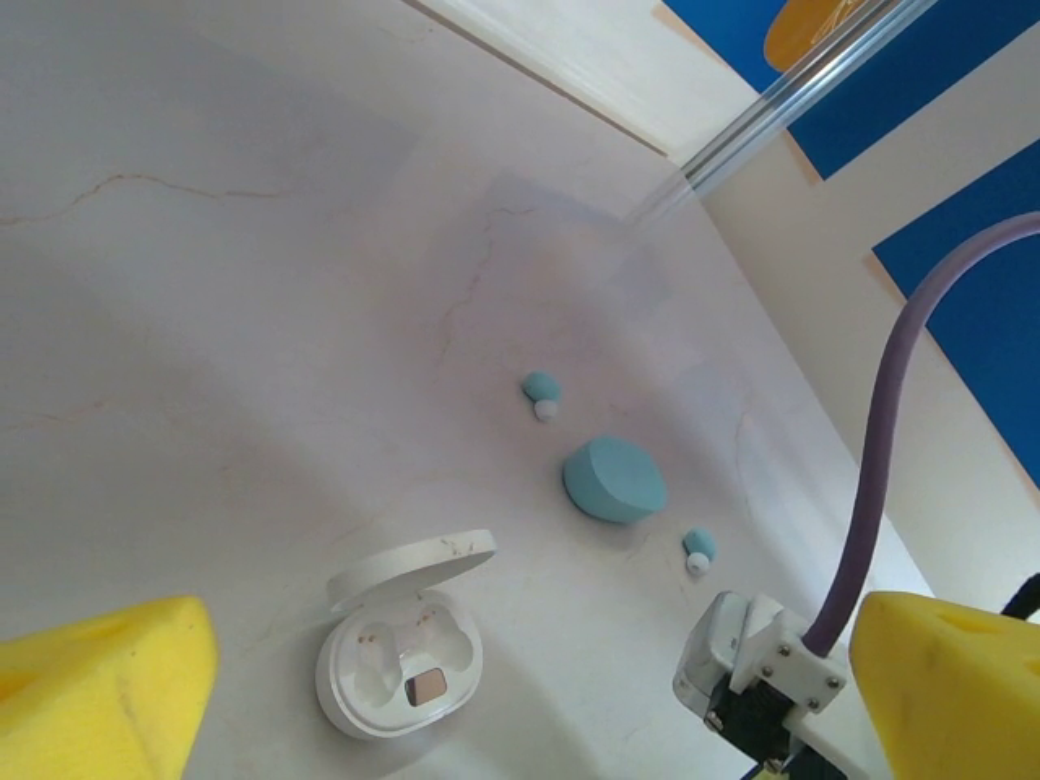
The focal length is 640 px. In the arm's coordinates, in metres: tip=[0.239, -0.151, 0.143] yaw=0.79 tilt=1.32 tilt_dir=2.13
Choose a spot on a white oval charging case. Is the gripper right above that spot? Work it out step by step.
White oval charging case: pixel (402, 632)
Where the gripper would land: below the picture
Offset right in the picture: about 0.042 m
Offset up in the picture: about 0.050 m
Picture right, in the arm's axes = (cos(yaw), sin(yaw)) = (cos(0.79), sin(0.79)) = (0.704, 0.710)
Picture up, in the arm's axes = (-sin(yaw), cos(yaw)) = (-0.710, 0.704)
Move = offset right * picture right + offset up * picture up = 0.042 * (0.704, 0.710) + 0.050 * (-0.710, 0.704) = (-0.006, 0.065) m
Target = tip + move = (0.239, -0.151) + (-0.006, 0.065) = (0.233, -0.086) m
Distance to move = sqrt((-0.006)^2 + 0.065^2) = 0.065 m
Lined up (within 0.02 m)? 0.065 >= 0.02, so no
